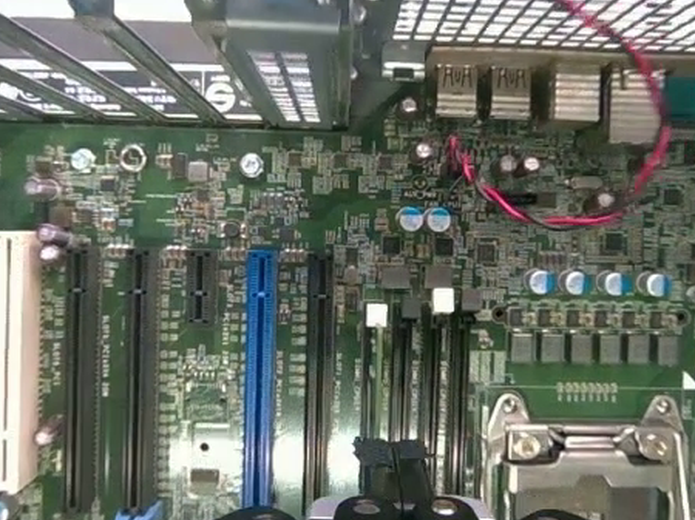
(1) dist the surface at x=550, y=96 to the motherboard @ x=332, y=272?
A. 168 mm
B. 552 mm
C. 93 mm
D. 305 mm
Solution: C.
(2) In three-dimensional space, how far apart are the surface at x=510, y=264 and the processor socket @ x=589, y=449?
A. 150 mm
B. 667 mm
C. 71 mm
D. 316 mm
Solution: C.
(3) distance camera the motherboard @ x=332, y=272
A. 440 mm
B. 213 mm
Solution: B.
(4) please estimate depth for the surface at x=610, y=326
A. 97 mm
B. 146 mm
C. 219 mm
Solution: C.
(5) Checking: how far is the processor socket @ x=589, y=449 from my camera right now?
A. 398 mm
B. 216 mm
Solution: B.
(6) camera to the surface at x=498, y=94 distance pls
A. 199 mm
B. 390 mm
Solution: A.
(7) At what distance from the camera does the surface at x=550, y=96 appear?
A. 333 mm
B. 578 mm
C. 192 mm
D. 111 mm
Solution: C.
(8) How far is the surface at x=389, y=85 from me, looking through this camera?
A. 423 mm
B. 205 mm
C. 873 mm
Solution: B.
